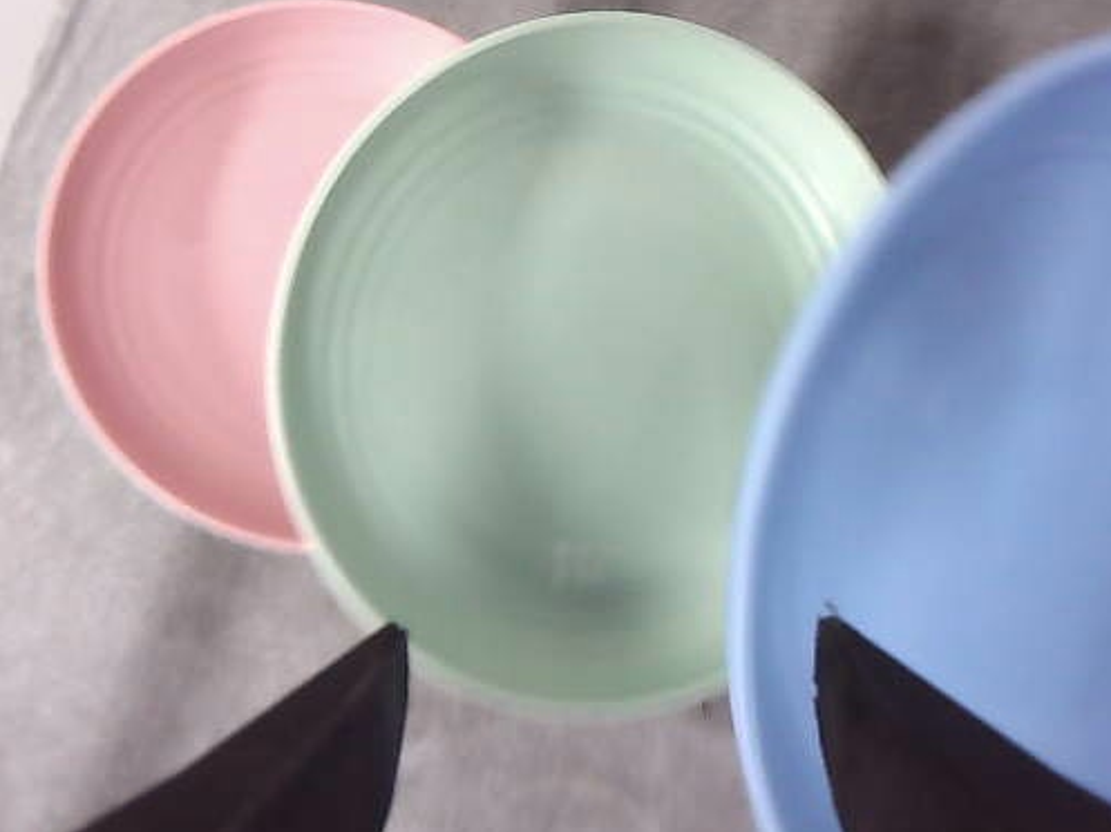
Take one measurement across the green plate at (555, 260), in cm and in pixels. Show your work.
Actual size ≈ 19.5 cm
Opposite edges: (438, 678), (651, 15)
Apparent size = √((651 - 438)² + (678 - 15)²) = 696 px
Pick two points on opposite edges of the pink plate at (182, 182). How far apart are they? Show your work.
Actual size ≈ 17.9 cm
Opposite edges: (136, 482), (292, 2)
Apparent size = √((292 - 136)² + (482 - 2)²) = 505 px
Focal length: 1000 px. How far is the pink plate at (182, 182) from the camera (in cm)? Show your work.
Distance = focal length × actual size / apparent size = 1000 × 17.9 / 505 = 35.4 cm
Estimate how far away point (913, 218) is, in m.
0.18
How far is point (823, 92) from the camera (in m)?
0.37
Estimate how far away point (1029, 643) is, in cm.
23.3
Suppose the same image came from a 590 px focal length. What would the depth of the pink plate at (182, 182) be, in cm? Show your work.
Distance = focal length × actual size / apparent size = 590 × 17.9 / 505 = 20.9 cm
